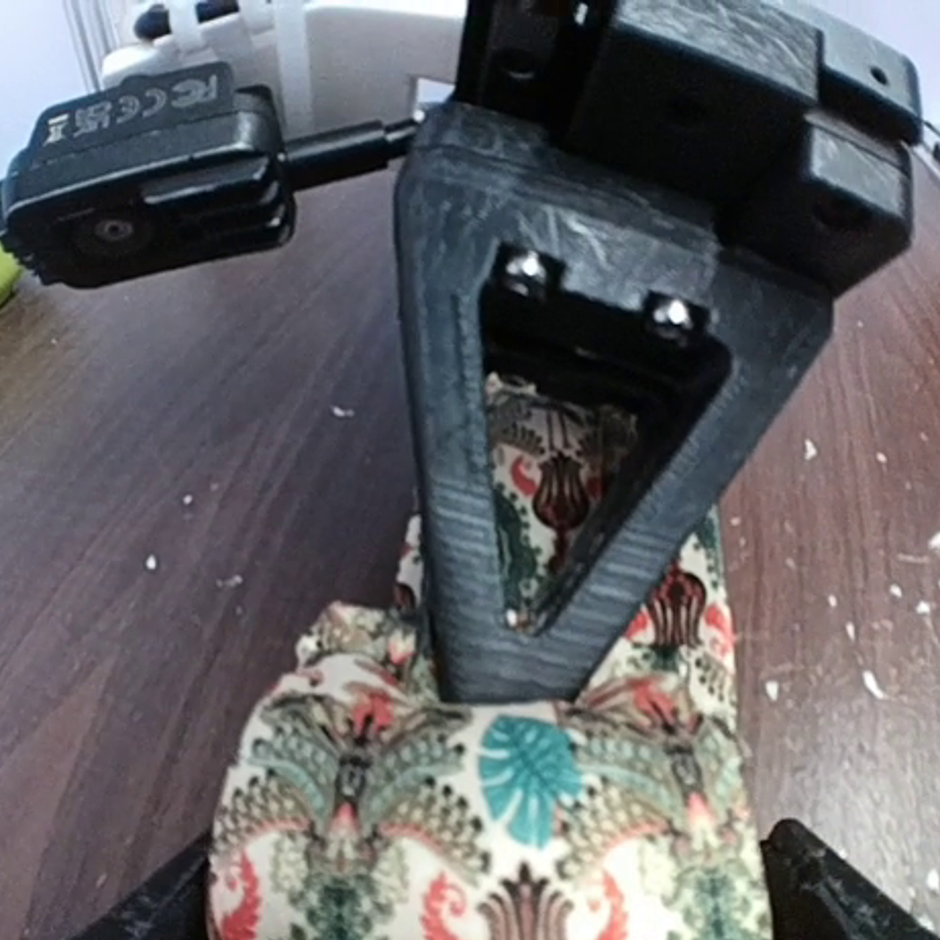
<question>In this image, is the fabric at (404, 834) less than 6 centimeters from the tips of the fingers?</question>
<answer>Yep</answer>
